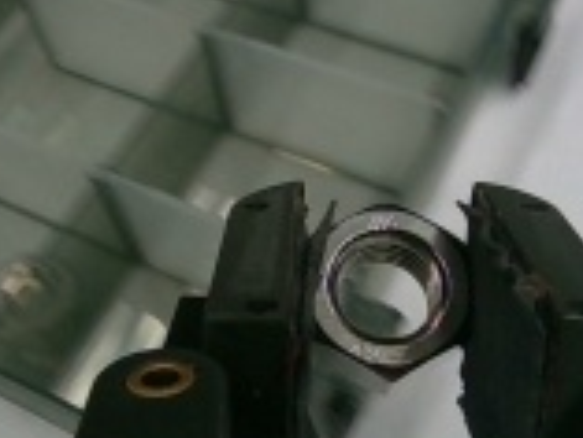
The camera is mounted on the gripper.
<question>Which is at a greater distance from the camera, the surface at 146,287 or the surface at 536,380?</question>
<answer>The surface at 146,287.</answer>
<question>The surface at 395,27 — depth?</question>
<answer>About 23.9 cm.</answer>
<question>Is the surface at 265,343 set back farther from the camera than the surface at 428,120? Reply YES or NO.</question>
<answer>NO.</answer>
<question>In this image, which is closer: the surface at 142,399 or the surface at 50,206?</question>
<answer>The surface at 142,399.</answer>
